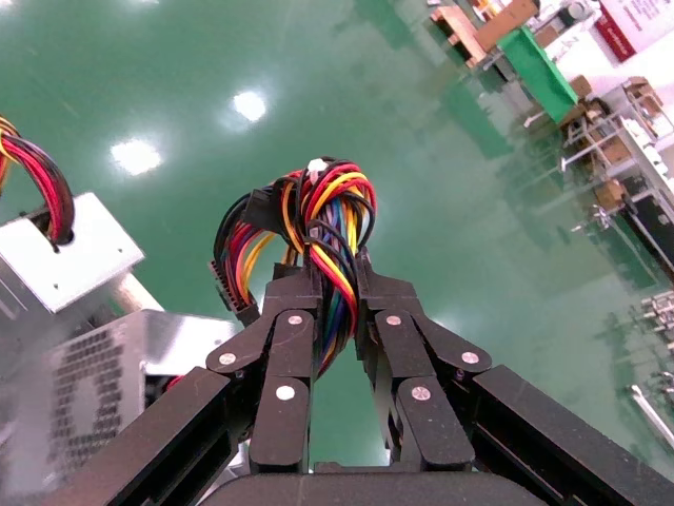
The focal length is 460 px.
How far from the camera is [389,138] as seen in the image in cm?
298.8

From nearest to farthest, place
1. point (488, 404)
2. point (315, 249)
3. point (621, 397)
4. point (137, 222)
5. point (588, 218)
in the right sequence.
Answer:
point (488, 404), point (315, 249), point (137, 222), point (621, 397), point (588, 218)

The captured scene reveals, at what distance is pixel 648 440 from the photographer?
3488mm

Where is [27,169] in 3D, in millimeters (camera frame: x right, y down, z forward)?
(-204, -56, 289)

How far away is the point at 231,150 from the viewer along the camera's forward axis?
1991 millimetres

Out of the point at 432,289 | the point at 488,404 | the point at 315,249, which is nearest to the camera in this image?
the point at 488,404

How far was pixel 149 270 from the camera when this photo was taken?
1.472 meters

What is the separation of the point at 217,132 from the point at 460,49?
3.498 metres

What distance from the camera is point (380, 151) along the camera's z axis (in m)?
2.849

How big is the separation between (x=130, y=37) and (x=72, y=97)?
48.1cm

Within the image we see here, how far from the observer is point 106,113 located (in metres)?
1.625

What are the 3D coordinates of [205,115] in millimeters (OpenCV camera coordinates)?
(-575, -601, 1976)

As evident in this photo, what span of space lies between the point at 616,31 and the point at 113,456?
646.7 centimetres

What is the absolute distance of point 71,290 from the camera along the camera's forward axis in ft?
0.982

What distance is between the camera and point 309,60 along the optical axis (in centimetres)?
276.5

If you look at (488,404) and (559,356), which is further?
(559,356)

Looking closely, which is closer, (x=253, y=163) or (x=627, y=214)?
(x=253, y=163)

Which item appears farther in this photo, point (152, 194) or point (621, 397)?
point (621, 397)

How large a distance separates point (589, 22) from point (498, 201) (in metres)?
2.341

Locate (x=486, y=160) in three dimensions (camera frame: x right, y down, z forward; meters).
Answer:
(1.237, -0.770, 3.934)

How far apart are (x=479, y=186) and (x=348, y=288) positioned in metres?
3.695

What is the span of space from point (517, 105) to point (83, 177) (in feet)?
15.773

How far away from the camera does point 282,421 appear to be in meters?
0.082
